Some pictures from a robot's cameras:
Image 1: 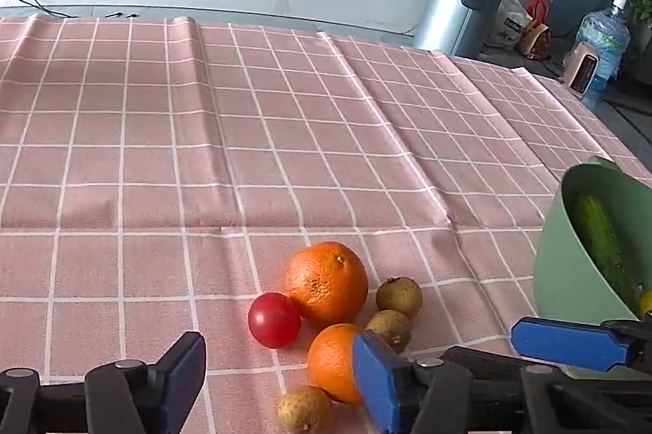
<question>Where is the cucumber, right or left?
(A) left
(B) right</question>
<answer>B</answer>
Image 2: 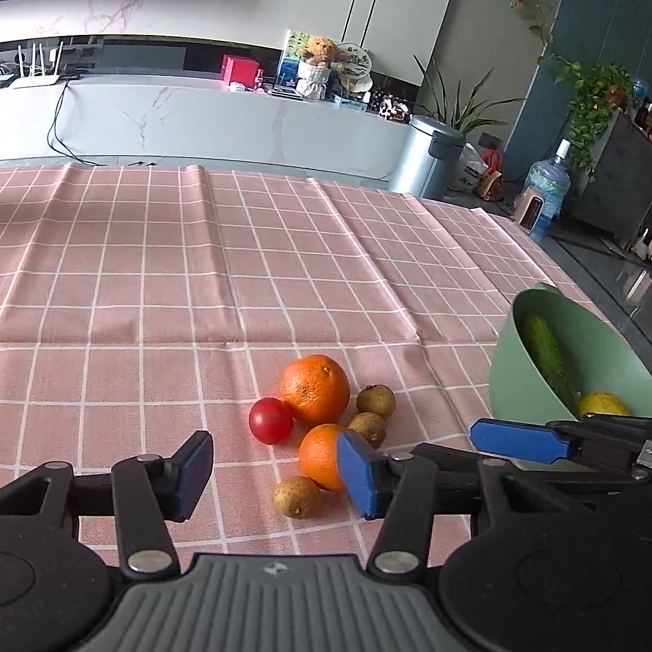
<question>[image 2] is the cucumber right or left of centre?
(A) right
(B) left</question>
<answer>A</answer>
